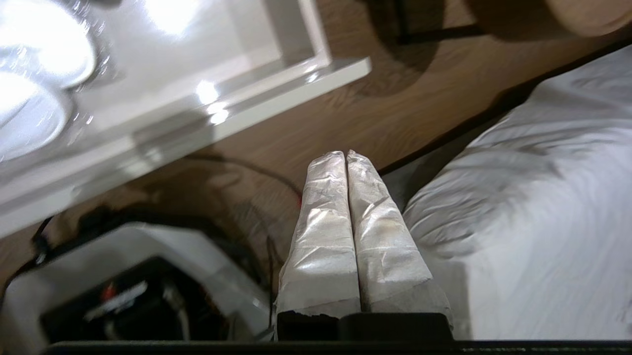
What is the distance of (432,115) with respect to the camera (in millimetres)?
1193

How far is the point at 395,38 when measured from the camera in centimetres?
103.0

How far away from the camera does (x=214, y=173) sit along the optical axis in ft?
3.068

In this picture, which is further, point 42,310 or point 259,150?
point 259,150

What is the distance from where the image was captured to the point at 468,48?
1195mm

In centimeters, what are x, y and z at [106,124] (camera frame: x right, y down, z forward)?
(-31.1, -8.1, 46.9)

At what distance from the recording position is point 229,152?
36.69 inches

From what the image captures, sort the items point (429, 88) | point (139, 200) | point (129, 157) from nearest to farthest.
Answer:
1. point (129, 157)
2. point (139, 200)
3. point (429, 88)

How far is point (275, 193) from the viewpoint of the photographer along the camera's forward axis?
3.347ft

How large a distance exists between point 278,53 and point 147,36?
0.193m

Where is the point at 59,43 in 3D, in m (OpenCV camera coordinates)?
(-0.320, -0.169, 0.392)

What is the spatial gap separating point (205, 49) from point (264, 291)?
0.627 m

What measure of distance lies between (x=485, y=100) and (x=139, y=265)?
134.4cm

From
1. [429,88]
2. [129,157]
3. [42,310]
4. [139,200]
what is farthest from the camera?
[429,88]

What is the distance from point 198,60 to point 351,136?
654mm

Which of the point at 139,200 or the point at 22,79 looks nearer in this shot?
the point at 22,79

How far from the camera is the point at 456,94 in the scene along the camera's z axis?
1.227m

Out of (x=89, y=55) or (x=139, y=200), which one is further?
(x=139, y=200)

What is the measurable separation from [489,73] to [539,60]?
0.953ft

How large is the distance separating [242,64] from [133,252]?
18.30 inches

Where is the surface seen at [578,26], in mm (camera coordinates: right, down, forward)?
(452, -262, 541)

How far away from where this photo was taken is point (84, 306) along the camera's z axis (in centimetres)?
67.8

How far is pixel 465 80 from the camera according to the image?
4.050ft
